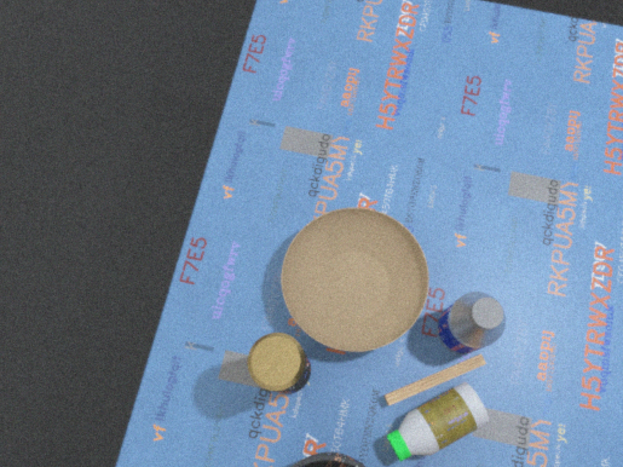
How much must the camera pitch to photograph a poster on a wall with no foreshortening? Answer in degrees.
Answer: 72
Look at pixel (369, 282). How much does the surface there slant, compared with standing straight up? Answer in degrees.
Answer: 90
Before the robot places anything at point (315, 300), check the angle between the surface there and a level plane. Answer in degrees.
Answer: 33
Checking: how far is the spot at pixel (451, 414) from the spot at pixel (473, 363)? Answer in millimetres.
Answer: 71
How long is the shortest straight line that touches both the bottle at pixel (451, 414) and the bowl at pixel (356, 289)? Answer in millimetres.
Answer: 76
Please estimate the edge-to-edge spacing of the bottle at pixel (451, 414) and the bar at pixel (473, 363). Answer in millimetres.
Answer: 9
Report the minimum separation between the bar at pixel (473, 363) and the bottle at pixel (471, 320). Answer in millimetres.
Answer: 6
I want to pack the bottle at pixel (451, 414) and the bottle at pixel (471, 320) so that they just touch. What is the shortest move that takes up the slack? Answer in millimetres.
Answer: 32
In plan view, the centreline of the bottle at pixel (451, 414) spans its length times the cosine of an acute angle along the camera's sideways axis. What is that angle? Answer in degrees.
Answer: 27
